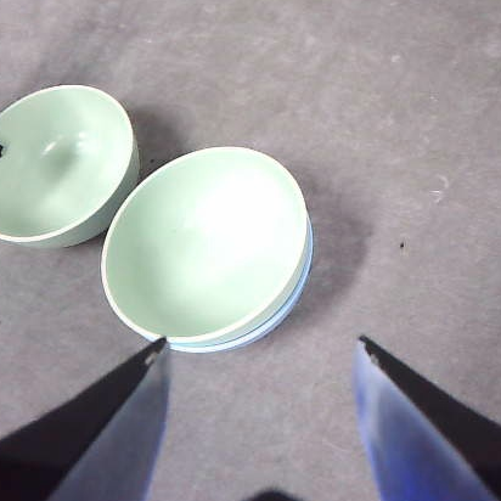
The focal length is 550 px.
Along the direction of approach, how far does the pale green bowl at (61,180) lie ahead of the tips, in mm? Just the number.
339
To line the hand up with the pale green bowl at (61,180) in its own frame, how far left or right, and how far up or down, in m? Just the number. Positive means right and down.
-0.170, 0.045
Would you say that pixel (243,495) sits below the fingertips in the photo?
yes
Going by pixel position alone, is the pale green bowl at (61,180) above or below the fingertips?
above
